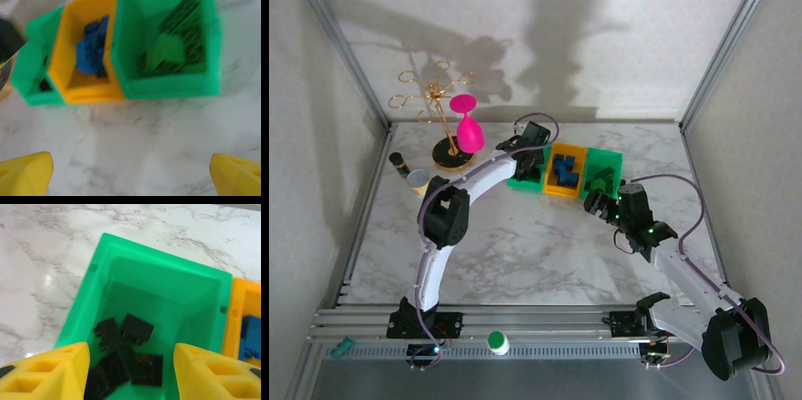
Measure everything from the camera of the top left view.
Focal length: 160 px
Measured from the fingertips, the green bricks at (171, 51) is 6.0 in away.
